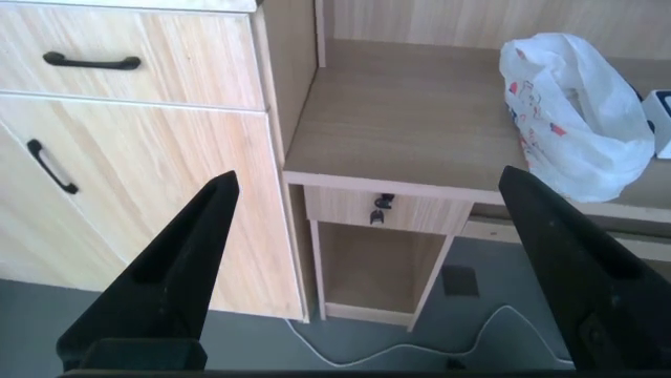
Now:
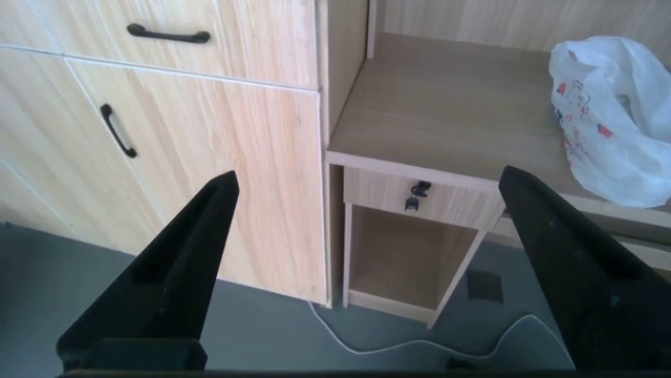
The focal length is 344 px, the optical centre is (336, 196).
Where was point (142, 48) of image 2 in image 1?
[65, 78]
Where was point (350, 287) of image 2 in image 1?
[326, 300]
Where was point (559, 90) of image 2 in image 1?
[511, 90]
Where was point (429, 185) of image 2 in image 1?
[392, 197]
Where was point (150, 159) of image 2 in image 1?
[94, 193]
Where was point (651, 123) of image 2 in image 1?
[599, 115]
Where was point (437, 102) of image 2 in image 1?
[393, 109]
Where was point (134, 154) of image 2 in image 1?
[75, 190]
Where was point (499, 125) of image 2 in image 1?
[457, 128]
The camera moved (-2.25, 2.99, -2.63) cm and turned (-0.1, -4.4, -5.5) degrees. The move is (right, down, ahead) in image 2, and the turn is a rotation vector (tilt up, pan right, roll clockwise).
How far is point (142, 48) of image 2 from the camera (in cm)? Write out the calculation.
Same point in image 1: (65, 78)
Lens distortion: small
Without the rotation = (65, 78) rotated by (0.1, 4.4, 5.5) degrees = (117, 61)
Disparity in x = 117 − 142 = -25 px
Pixels from centre = 117 − 336 = -219 px
Depth = (focal length × move right − pixels from centre × move ahead) / disparity = (344 × (-2.25) − (-219) × (-2.63)) / (-25) = (-774 − 575.97) / (-25) = -1349.97 / (-25) = 54.0 cm
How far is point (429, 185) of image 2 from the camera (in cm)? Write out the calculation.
Same point in image 1: (392, 197)
Lens distortion: small
Without the rotation = (392, 197) rotated by (0.1, 4.4, 5.5) degrees = (419, 203)
Disparity in y = 203 − 185 = 18 px
Pixels from centre = 203 − 196 = 7 px
Depth = (focal length × move down − pixels from centre × move ahead) / disparity = (344 × 2.99 − 7 × (-2.63)) / 18 = (1028.56 − (-18.41)) / 18 = 1046.97 / 18 = 58.2 cm
